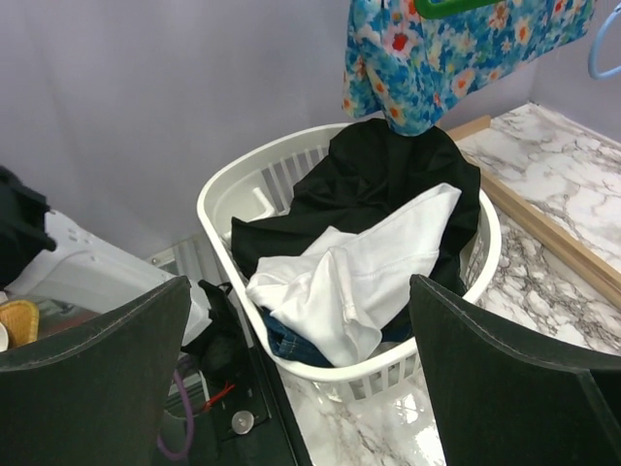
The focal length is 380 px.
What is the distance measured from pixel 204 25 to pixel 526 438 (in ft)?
1.905

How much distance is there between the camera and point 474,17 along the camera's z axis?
450mm

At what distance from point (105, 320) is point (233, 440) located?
45.8 centimetres

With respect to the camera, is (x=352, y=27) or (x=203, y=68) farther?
(x=203, y=68)

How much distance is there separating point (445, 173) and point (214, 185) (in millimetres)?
338

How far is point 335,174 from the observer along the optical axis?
58.7 cm

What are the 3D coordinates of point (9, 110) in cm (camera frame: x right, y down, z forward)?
(-39.5, -16.2, 49.0)

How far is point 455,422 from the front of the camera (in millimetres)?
100

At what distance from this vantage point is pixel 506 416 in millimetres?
73

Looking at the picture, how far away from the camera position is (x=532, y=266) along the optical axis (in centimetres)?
56.5

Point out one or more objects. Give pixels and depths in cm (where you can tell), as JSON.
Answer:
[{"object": "white basket", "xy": [209, 209], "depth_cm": 56.9}, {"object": "white cloth", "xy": [359, 282]}, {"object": "skirt", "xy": [387, 175], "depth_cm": 53.9}]

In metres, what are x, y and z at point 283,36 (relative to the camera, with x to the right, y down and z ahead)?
(-0.044, -0.295, 0.562)

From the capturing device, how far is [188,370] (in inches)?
21.82

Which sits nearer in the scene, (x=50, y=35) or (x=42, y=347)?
(x=42, y=347)

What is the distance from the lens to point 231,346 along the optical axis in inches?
18.50

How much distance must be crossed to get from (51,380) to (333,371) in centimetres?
31.0

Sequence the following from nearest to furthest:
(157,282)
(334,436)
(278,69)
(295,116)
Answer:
1. (157,282)
2. (334,436)
3. (278,69)
4. (295,116)

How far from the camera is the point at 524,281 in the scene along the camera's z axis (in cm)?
55.2
